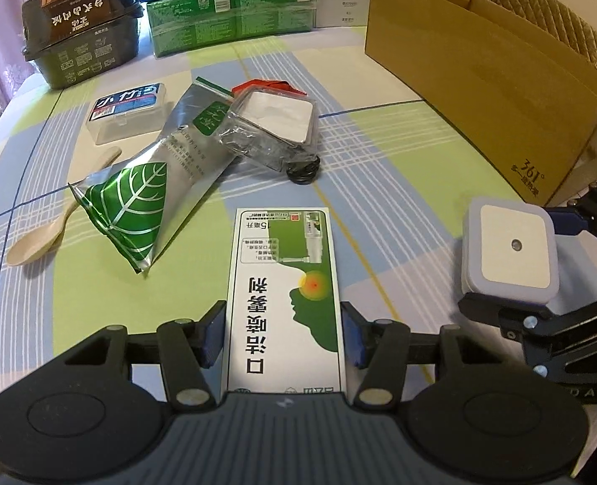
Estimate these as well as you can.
In the comparison between the spot at pixel 299,34 and the spot at pixel 142,67, the closer to the camera is the spot at pixel 142,67.
Behind the spot at pixel 537,292, at a greater camera distance, sits the spot at pixel 489,190, by 4.3 inches.
The depth at the spray box at 285,292 is 5.6 inches.
Seen from the camera, the spot at pixel 103,19 lies at a depth of 11.3 inches.
From the lens, the spot at pixel 514,321 is about 4.7 inches away.
